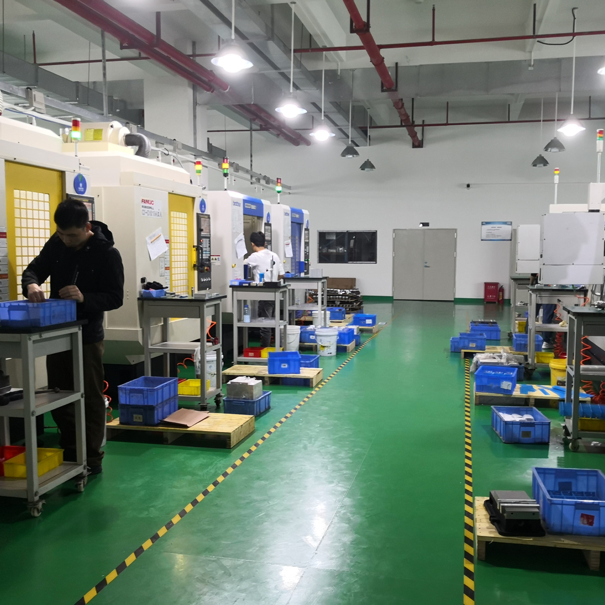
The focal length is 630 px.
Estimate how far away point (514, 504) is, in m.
3.124
